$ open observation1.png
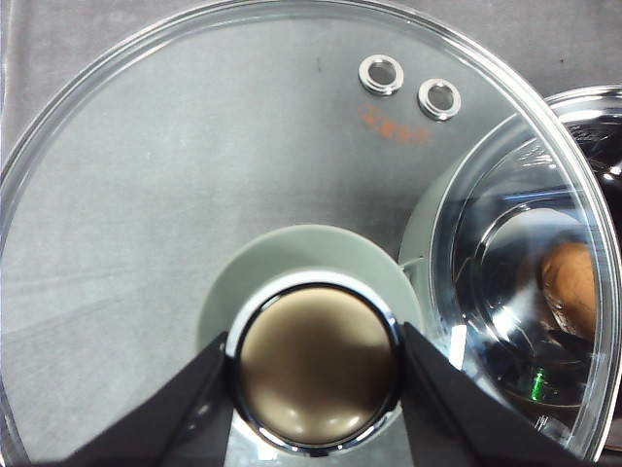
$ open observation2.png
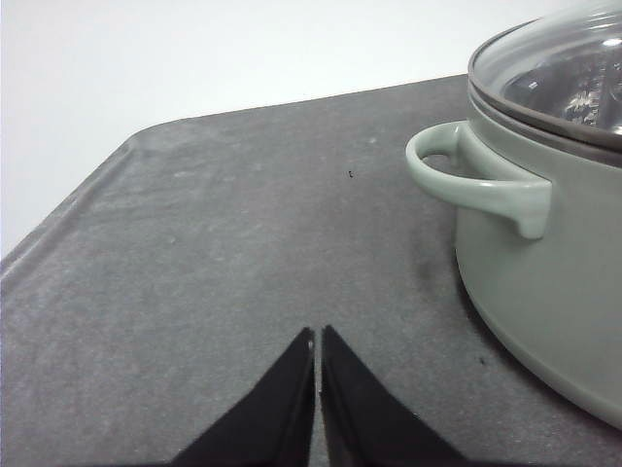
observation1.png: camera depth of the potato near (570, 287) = 31 centimeters
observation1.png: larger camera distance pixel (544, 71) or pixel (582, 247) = pixel (544, 71)
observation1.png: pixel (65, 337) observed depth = 42 centimeters
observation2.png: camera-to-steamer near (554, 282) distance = 18 centimeters
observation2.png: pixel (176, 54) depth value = 69 centimeters
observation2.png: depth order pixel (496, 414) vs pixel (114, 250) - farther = pixel (114, 250)
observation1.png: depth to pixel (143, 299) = 42 centimeters
